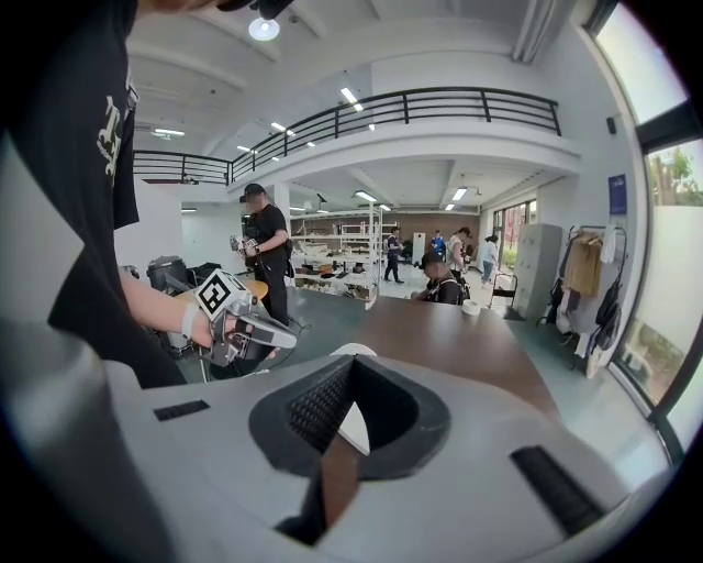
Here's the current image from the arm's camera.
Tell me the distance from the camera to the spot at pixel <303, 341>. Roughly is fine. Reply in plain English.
Somewhere near 1.8 m.
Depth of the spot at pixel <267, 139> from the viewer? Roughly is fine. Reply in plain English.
The spot at pixel <267, 139> sits about 3.2 m away.
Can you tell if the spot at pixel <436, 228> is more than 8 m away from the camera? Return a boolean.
false
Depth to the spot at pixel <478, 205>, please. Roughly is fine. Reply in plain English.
Maybe 5.0 m.
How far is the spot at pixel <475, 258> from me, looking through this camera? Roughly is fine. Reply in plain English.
Roughly 5.1 m from the viewpoint.
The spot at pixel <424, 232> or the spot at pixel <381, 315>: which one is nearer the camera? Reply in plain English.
The spot at pixel <381, 315> is the nearer one.
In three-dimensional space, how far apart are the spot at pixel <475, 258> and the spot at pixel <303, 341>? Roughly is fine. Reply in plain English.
Around 6.0 m, point to point.
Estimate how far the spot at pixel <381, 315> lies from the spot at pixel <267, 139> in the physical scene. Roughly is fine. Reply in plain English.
Around 4.9 m.
